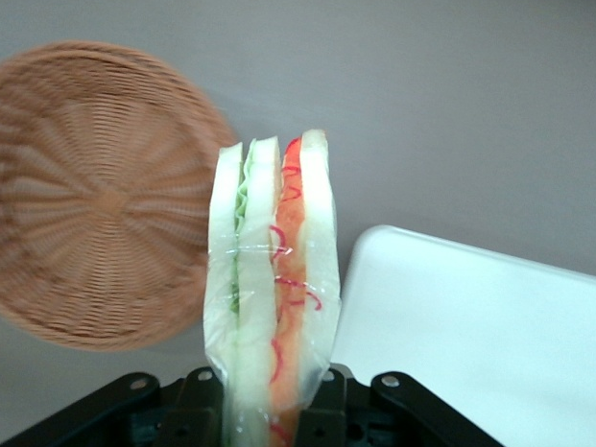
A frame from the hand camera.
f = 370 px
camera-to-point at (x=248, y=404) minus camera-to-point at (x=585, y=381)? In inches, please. -13.4in
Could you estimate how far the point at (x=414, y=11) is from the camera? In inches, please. 15.3in
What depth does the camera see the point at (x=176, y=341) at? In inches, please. 16.7in
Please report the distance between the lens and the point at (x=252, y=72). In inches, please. 15.4in
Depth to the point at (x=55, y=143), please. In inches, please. 15.0in
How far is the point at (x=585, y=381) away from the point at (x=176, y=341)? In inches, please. 19.4in
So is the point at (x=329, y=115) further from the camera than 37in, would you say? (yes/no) No
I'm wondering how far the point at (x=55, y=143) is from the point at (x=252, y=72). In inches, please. 8.5in
